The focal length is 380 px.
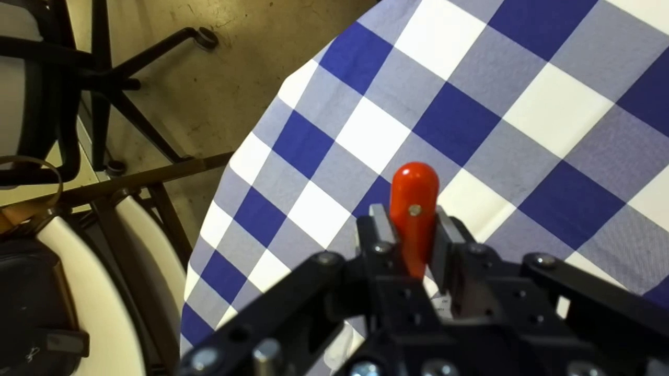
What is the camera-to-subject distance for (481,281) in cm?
11.1

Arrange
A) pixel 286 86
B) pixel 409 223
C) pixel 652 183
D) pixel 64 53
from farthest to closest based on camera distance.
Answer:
pixel 64 53
pixel 286 86
pixel 652 183
pixel 409 223

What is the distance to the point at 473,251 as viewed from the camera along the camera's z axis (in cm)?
12.9

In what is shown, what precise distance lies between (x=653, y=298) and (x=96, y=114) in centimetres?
145.3

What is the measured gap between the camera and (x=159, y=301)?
920 mm

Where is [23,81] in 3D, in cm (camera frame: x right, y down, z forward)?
(-69.4, -23.7, 85.8)

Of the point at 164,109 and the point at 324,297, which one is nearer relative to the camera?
the point at 324,297

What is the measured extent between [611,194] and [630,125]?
0.138 feet

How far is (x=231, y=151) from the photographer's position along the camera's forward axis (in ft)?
4.182

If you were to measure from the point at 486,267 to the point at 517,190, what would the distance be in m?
0.157

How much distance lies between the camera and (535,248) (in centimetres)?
25.9

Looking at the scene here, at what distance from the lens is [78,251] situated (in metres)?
0.758

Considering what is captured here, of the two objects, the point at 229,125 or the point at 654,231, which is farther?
the point at 229,125

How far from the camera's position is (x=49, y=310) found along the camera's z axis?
771 millimetres

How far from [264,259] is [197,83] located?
106.9 centimetres

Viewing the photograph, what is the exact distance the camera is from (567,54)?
230mm

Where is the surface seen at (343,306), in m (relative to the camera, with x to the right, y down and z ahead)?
(0.003, 0.037, 0.120)

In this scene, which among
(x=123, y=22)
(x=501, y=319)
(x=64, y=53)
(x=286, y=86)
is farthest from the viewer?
(x=123, y=22)

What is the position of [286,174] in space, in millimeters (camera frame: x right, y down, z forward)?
(-41, -12, 333)

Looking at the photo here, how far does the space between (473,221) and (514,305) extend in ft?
0.612

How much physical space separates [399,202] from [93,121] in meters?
1.423

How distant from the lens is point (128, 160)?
4.830 feet

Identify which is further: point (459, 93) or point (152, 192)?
point (152, 192)
